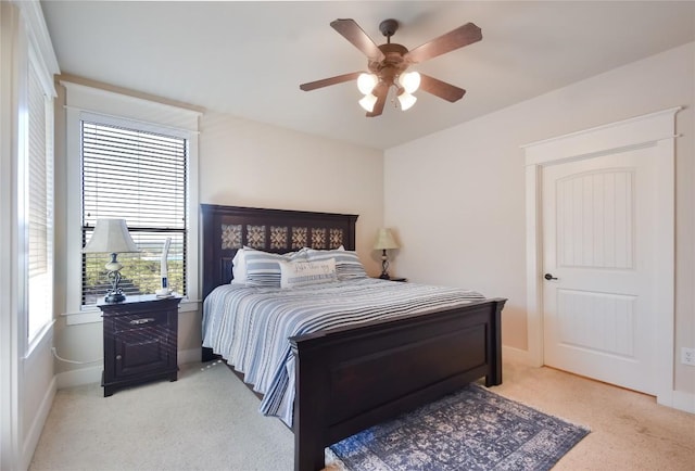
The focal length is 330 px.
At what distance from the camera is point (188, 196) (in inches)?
133

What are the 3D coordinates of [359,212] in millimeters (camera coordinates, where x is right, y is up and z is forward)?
(180, 336, 4746)

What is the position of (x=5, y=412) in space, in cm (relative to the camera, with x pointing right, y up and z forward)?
(-164, -85, 158)

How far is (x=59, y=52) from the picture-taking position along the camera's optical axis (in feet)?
8.13

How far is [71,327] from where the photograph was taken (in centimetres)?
280

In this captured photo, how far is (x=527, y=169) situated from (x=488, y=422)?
237 centimetres

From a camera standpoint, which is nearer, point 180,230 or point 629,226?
point 629,226

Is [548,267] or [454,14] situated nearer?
[454,14]

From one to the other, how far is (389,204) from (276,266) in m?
2.25

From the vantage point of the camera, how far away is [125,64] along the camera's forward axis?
2643 mm

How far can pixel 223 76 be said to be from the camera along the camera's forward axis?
9.25 ft

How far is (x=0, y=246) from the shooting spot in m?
1.56

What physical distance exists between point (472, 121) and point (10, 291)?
409cm

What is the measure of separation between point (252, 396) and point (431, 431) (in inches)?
53.6

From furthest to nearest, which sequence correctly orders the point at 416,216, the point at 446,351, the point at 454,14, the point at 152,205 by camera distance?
the point at 416,216, the point at 152,205, the point at 446,351, the point at 454,14

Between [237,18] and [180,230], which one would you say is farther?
[180,230]

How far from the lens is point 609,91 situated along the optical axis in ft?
9.12

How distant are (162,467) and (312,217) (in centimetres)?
288

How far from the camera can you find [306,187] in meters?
4.25

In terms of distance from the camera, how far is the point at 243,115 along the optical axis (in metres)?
3.67

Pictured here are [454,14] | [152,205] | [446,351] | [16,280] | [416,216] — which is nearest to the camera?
[16,280]

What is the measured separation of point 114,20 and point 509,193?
360 cm

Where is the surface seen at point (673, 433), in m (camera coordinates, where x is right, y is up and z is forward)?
(2.05, -1.25, 2.08)
